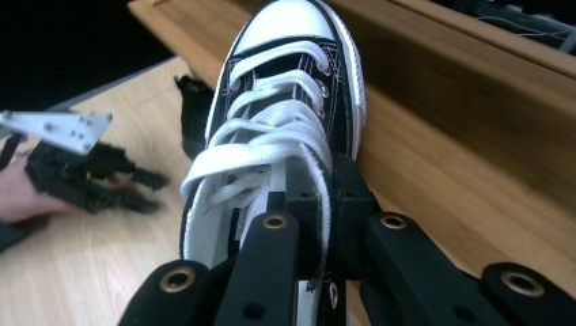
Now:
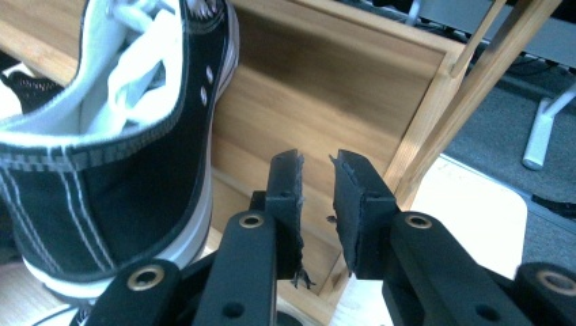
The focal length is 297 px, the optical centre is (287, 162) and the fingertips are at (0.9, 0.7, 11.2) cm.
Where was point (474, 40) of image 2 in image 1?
out of view
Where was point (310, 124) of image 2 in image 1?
[486, 197]
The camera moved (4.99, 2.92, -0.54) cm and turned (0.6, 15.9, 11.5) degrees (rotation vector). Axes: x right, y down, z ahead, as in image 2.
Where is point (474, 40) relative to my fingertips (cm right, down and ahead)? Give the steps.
Match in image 1: out of view, so can't triangulate
Depth ≈ 21.2 cm
Right of the camera ≈ 13.5 cm
Down from the camera ≈ -8.9 cm
Offset = (right, down, depth) - fingertips = (13.5, -8.9, 21.2) - (0.9, 0.7, 11.2) = (12.6, -9.6, 10.0) cm
Would the fingertips close on that exact spot? no
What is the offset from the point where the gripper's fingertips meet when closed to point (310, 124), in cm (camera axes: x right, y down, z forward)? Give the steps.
Match in image 1: (486, 197)
Lens distortion: small
Corrected for the turn = (486, 197) rotated by (-0.6, -15.9, -11.5) degrees = (386, 168)
Parallax in x = 386 - 310 = 76 px
Pixels from centre = 386 - 287 = 99 px
Depth = (focal length · move right - pixels from centre · move ahead) / parallax = (297 · 4.99 - 99 · (-0.54)) / 76 = (1482.03 - (-53.46)) / 76 = 1535.49 / 76 = 20.2 cm
Right of the camera = (x - centre x) · depth / focal length = (310 - 287) · 20.2 / 297 = 1.6 cm
Down from the camera = (y - centre y) · depth / focal length = (124 - 162) · 20.2 / 297 = -2.6 cm
Offset = (right, down, depth) - fingertips = (1.6, -2.6, 20.2) - (0.9, 0.7, 11.2) = (0.7, -3.3, 9.0) cm
Would the fingertips close on that exact spot? no
